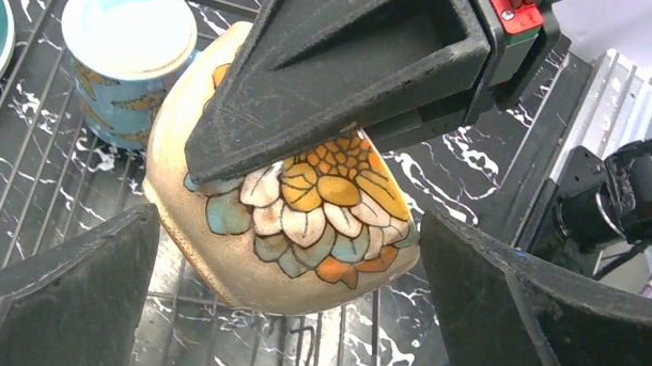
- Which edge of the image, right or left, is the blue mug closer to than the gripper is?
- Left
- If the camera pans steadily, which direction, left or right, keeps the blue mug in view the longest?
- Left
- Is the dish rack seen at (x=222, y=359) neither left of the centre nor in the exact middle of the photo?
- No
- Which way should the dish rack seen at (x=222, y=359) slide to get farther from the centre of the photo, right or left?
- Left
